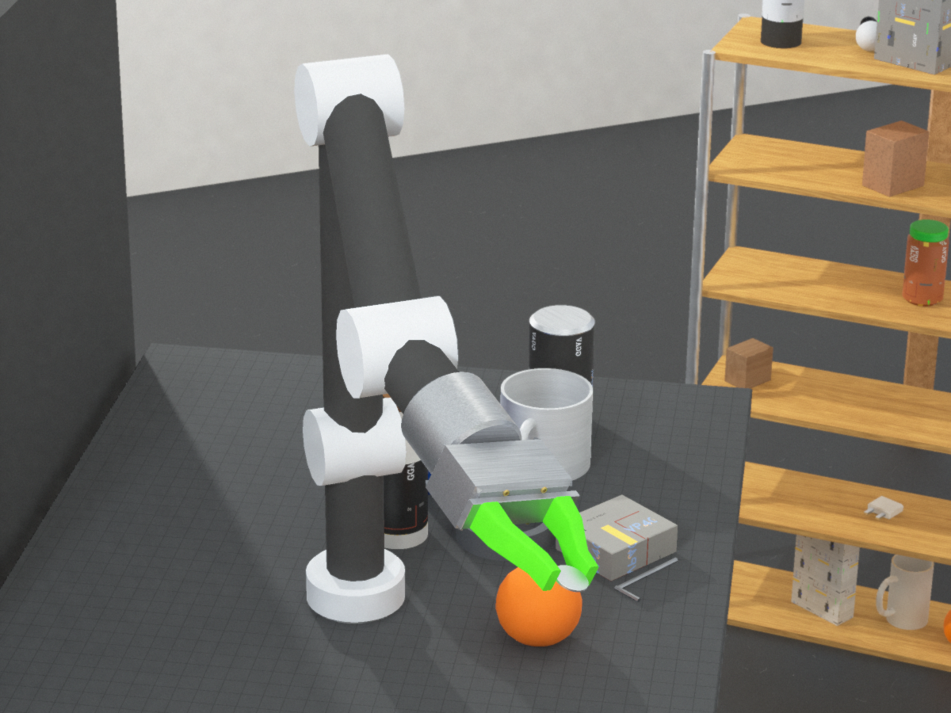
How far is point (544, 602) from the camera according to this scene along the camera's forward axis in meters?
2.177

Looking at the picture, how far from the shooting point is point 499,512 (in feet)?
5.721

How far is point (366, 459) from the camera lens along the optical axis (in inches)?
86.03

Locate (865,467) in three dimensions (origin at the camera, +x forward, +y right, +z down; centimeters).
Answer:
(451.3, 69.8, 19.8)

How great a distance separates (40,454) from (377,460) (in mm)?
434

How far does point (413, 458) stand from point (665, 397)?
0.419 meters

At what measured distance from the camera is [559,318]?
2541 millimetres

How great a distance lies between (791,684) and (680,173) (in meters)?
2.105

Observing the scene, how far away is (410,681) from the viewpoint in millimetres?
2165

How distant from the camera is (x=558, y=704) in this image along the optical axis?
2.136m

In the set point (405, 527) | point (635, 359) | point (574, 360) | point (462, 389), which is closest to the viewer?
point (462, 389)

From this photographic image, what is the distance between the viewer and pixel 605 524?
92.63 inches

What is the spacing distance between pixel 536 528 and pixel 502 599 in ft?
0.559

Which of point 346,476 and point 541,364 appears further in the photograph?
point 541,364

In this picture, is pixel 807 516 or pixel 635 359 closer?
pixel 807 516

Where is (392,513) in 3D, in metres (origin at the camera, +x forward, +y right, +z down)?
(2.350, -0.077, 0.147)

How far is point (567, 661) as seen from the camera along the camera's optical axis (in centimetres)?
219.5

